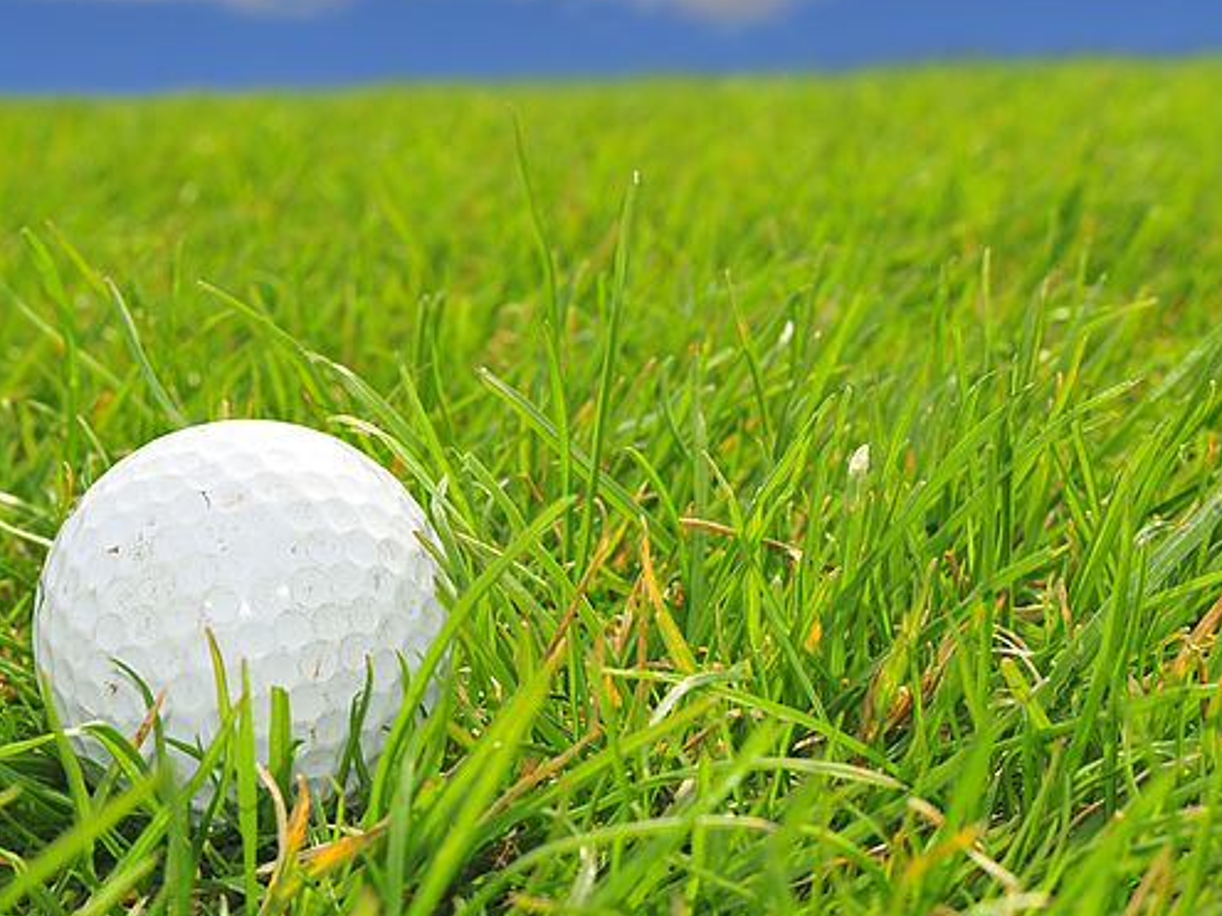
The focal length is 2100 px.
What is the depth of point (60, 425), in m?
0.302
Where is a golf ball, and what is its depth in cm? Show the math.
Pixel: (238, 598)
Opposite edges: (35, 608), (435, 583)
Span in pixels = √((435 − 35)² + (608 − 583)²) = 401 px
Actual span ≈ 4.2 cm
Distance from the camera = focal length × actual span ÷ span in pixels = 2100 × 4.2 ÷ 401 = 22.0 cm
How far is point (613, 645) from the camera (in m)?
0.231
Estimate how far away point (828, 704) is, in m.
0.227
